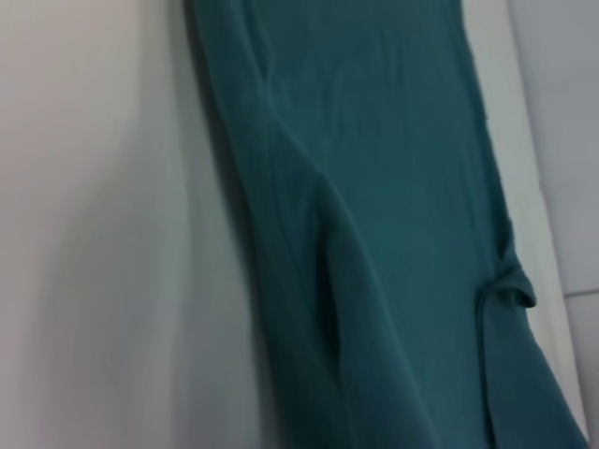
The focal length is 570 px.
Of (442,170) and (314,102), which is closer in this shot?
(314,102)

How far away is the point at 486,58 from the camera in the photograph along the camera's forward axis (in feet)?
2.689

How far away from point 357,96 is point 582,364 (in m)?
0.660

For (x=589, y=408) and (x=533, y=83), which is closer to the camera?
(x=589, y=408)

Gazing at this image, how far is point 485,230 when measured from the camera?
57.5cm

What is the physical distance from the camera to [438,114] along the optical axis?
1.776 feet

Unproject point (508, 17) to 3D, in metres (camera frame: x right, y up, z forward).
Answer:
(0.402, 0.395, 1.075)

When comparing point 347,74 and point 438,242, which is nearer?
point 347,74

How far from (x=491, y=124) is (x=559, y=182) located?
10.95 inches

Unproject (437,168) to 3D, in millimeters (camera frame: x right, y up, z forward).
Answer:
(127, 53, 503)

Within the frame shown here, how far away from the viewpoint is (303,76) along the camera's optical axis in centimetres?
33.6

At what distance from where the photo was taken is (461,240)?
51.1 centimetres

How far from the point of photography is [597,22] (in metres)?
0.971

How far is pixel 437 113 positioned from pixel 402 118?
0.097 m

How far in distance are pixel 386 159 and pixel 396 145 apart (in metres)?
0.028

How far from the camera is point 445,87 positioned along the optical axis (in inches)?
23.09

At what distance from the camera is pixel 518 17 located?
1061mm

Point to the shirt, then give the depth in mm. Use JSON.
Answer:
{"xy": [393, 186], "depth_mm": 415}
